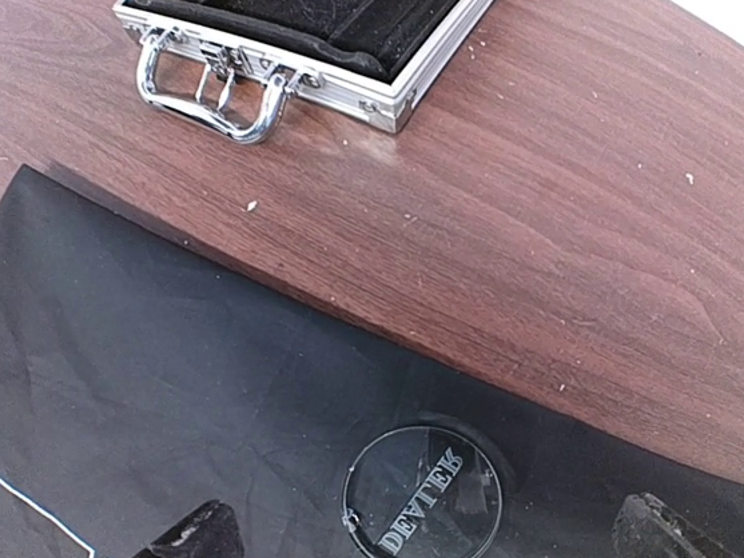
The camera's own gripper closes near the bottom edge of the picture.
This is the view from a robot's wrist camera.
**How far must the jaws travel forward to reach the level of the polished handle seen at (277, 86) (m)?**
Around 0.147 meters.

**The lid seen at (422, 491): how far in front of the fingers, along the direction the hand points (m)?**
Around 0.054 meters.

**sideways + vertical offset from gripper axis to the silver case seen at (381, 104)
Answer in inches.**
0.8 inches left, 3.4 inches up.

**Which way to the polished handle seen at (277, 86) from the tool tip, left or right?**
Left.

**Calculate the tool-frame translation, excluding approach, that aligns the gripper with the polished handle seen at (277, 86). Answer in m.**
0.068 meters left, 0.098 meters up.

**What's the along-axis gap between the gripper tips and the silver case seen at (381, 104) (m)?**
Around 0.143 meters.

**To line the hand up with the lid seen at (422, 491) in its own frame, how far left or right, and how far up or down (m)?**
0.001 meters left, 0.048 meters down.

